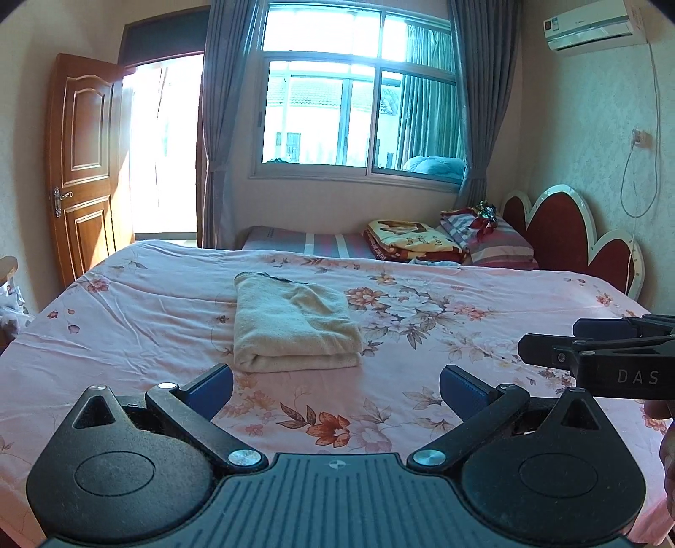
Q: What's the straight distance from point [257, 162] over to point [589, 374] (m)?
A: 2.41 m
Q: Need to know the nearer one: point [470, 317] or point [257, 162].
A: Point [470, 317]
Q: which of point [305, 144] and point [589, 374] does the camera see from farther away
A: Point [305, 144]
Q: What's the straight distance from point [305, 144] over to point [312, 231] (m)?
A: 0.70 m
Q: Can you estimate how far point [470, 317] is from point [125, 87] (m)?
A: 2.97 m
